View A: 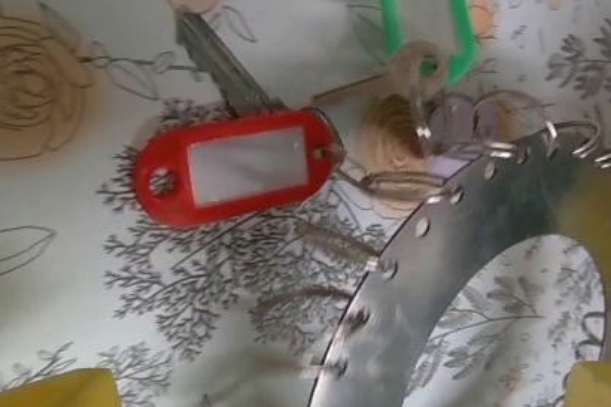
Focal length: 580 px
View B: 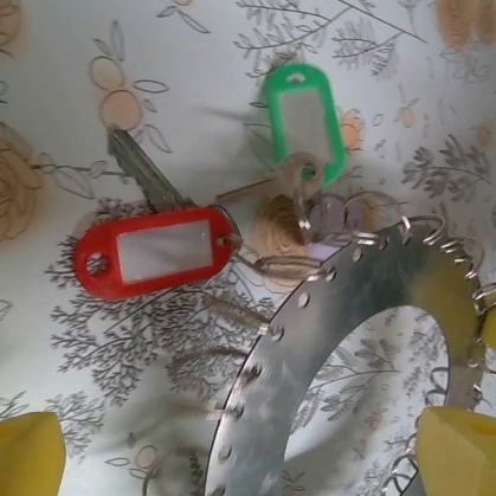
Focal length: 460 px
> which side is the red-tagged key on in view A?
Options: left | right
left
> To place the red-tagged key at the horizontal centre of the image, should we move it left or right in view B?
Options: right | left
right
